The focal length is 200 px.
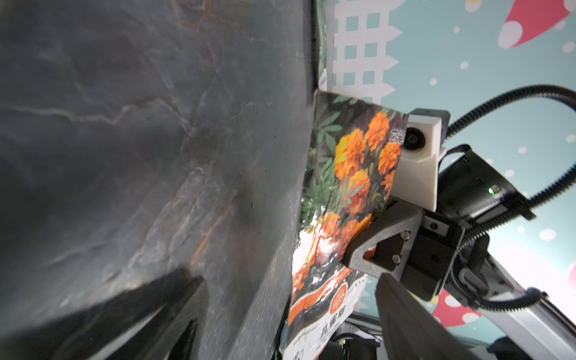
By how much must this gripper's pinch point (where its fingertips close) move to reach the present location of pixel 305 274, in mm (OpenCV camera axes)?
(8, 1, 15)

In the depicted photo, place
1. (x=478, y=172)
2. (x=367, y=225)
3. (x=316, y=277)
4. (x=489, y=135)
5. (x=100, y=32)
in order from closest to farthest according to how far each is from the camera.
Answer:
(x=100, y=32) < (x=316, y=277) < (x=367, y=225) < (x=478, y=172) < (x=489, y=135)

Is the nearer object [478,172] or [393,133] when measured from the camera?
[393,133]

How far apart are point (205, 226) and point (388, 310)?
0.293ft

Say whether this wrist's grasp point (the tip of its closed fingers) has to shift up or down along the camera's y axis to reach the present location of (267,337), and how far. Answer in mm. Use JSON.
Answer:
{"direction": "down", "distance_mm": 95}

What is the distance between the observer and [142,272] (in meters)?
0.071

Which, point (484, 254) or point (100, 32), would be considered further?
point (484, 254)

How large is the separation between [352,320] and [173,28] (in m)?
0.945

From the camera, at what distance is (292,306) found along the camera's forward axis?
0.111 m

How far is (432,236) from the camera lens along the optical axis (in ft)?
0.591

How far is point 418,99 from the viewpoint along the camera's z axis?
51.4cm

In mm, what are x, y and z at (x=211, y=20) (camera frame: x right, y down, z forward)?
(-37, -67, 93)

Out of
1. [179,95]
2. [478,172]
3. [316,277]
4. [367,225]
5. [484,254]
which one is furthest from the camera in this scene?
[484,254]

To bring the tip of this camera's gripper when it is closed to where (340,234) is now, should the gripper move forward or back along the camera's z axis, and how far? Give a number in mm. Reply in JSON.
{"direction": "forward", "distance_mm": 32}

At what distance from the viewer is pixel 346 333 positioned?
457 millimetres

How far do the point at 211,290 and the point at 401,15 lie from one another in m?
0.629

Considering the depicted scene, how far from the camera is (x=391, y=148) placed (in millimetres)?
144

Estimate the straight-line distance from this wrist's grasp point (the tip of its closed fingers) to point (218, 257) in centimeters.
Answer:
4.4

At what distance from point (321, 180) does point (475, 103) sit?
0.597 m

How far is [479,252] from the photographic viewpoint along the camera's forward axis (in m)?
0.228

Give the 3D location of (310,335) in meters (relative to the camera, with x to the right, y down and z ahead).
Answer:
(0.013, 0.104, 0.138)

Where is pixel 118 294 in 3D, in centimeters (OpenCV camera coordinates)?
(-5.5, 3.6, 6.4)

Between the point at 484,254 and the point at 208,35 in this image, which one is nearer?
the point at 208,35

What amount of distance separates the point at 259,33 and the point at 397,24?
0.509 meters

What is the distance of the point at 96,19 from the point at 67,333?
0.078m

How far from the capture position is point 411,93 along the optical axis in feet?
1.687

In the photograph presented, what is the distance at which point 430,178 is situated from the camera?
0.576 ft
